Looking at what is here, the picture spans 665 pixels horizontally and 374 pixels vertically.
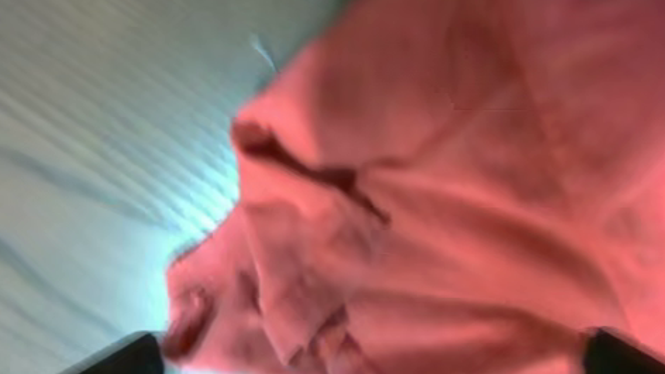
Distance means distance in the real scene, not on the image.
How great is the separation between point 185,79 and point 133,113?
0.090ft

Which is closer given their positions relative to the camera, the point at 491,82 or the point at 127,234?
the point at 491,82

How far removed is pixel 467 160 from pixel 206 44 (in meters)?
0.118

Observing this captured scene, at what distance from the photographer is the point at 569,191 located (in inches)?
7.48

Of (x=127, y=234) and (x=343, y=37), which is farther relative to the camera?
(x=127, y=234)

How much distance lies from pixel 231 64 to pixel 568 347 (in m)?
0.189

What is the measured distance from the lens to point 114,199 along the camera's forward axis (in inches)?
8.38

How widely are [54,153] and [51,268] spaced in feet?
0.187

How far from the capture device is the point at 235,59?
0.191m

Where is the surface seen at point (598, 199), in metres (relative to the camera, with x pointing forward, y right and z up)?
(0.189, 0.116, -0.005)

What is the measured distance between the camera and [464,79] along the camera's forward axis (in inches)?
7.27

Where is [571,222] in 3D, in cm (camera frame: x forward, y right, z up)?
(19.2, 10.5, -1.5)

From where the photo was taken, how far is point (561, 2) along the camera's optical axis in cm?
17.4

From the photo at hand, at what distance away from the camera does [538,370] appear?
0.203 meters

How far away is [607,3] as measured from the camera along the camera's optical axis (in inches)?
6.77

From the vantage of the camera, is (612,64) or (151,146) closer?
(612,64)

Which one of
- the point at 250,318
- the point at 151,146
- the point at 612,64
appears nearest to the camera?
the point at 612,64

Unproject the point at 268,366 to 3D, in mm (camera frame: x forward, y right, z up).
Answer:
(232, -32, -90)

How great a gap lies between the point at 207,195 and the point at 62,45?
8.2 centimetres

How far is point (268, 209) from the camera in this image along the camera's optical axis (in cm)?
20.7

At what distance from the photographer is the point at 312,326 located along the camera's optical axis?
0.224 m

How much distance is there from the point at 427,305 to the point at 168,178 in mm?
131

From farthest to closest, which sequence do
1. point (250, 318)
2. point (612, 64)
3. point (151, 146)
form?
1. point (250, 318)
2. point (151, 146)
3. point (612, 64)
